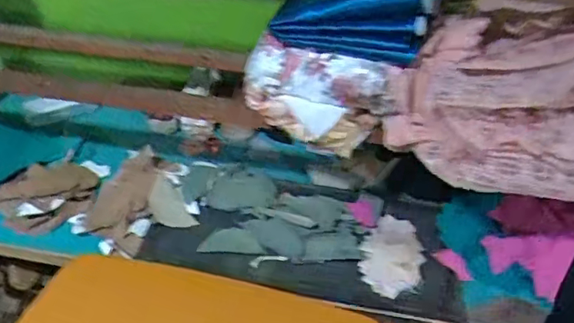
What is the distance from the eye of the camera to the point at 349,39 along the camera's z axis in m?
0.67

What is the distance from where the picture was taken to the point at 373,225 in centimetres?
93.8

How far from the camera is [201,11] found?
1.14 m

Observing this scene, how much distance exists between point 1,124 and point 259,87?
0.62 meters

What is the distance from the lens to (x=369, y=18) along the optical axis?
0.65 meters

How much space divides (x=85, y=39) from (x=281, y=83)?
1.456 ft

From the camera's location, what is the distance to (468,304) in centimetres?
85.2

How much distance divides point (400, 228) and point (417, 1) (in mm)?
434

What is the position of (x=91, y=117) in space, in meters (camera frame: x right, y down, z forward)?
(-0.407, -0.092, 1.127)

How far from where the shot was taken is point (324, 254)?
890mm

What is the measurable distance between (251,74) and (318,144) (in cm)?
13.4

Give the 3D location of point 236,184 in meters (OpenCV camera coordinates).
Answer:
(-0.096, 0.043, 1.030)

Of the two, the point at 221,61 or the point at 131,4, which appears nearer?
the point at 221,61

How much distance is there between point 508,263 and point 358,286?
25.7 centimetres

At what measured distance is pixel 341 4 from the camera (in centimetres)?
65.0

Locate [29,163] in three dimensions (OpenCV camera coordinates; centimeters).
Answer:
(-49.1, 0.4, 103.6)

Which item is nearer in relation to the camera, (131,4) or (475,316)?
(475,316)

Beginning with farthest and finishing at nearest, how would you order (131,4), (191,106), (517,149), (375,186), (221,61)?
(131,4) > (375,186) > (221,61) > (191,106) > (517,149)

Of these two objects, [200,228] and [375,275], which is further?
[200,228]

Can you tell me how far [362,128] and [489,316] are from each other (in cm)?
36.6

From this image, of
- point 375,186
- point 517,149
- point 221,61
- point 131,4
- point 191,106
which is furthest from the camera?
point 131,4

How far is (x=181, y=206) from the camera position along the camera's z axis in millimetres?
971

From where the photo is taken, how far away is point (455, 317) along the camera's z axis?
84.2 cm
